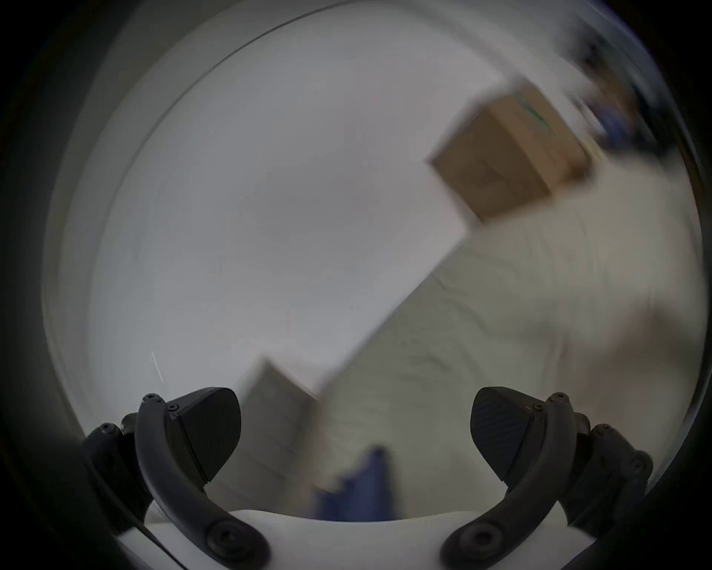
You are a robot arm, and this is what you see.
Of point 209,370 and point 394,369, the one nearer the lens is point 394,369.
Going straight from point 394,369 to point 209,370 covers 57.4 inches.
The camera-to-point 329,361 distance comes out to 48.0 inches.
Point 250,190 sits 42.6 inches from the camera.
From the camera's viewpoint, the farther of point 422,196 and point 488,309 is point 422,196.
